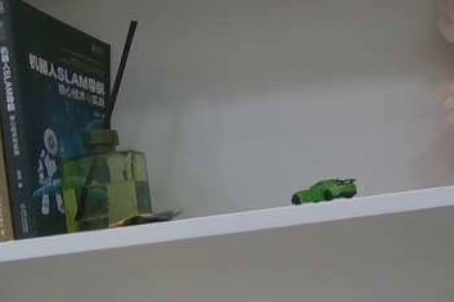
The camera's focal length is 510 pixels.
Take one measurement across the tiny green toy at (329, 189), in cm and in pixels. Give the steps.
True size ~ 7.8 cm
Edge pixels: (292, 194), (356, 186)
Size in pixels = sqrt((356 - 292)**2 + (194 - 186)**2) = 64 px
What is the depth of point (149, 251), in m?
0.715
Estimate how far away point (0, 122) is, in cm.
52.4
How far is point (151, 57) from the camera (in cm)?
70.9
